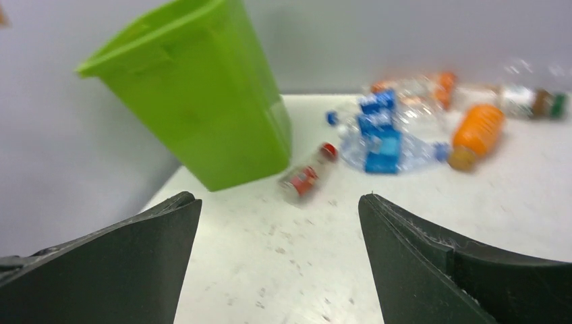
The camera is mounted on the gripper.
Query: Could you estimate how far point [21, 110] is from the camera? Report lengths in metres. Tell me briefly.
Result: Point [21, 110] has a depth from the camera of 0.604 metres.
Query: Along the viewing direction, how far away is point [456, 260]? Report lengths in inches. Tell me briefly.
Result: The z-distance from the camera to point [456, 260] is 2.7 inches.
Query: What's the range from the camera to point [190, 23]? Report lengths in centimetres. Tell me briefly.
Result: The estimated depth of point [190, 23] from the camera is 43.2 centimetres.
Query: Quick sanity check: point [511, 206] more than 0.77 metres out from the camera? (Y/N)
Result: N.
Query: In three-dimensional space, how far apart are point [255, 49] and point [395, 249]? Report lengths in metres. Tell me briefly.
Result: The segment joining point [255, 49] and point [395, 249] has a length of 0.584 metres.
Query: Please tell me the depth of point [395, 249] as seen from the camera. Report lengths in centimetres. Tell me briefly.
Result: Relative to the camera, point [395, 249] sits at a depth of 10.3 centimetres.
